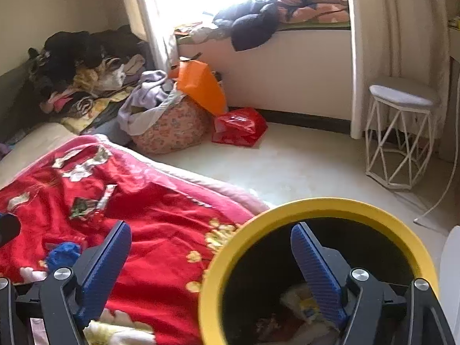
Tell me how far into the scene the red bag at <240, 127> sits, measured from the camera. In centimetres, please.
The estimated depth of the red bag at <240, 127> from the camera is 149.7 cm.

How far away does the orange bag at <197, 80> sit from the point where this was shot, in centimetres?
The orange bag at <197, 80> is at a depth of 148.7 cm.

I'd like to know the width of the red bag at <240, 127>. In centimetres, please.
The true width of the red bag at <240, 127> is 35.7 cm.

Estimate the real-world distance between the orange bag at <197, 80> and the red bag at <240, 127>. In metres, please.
From the orange bag at <197, 80> to the red bag at <240, 127> it is 0.418 m.

